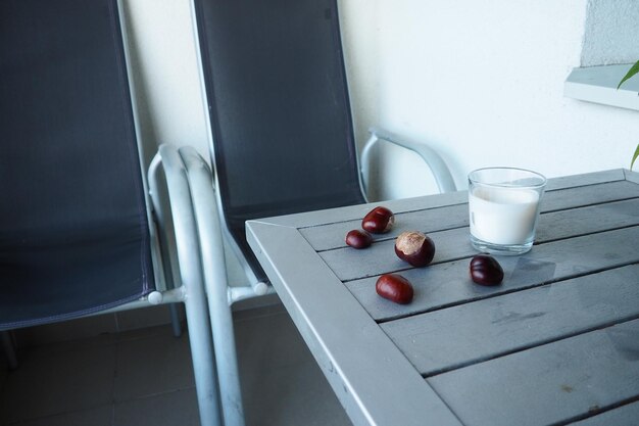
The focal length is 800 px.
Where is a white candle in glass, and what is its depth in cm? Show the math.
Position in the image: (503, 208)
Edges: (498, 253), (509, 168)
Span in the image = √((509 − 498)² + (253 − 168)²) = 86 px
Actual span ≈ 7.8 cm
Depth = focal length × actual span ÷ span in the image = 800 × 7.8 ÷ 86 = 72.6 cm
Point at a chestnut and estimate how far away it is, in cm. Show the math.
Position in the image: (414, 248)
Edges: (396, 239), (434, 255)
Span in the image = √((434 − 396)² + (255 − 239)²) = 41 px
Actual span ≈ 3.6 cm
Depth = focal length × actual span ÷ span in the image = 800 × 3.6 ÷ 41 = 70.2 cm
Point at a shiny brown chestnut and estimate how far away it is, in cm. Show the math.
Position in the image: (394, 288)
Edges: (377, 281), (411, 295)
Span in the image = √((411 − 377)² + (295 − 281)²) = 37 px
Actual span ≈ 3.0 cm
Depth = focal length × actual span ÷ span in the image = 800 × 3.0 ÷ 37 = 64.9 cm
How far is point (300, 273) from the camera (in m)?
0.691
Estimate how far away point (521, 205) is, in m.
0.701
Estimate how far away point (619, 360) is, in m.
0.570
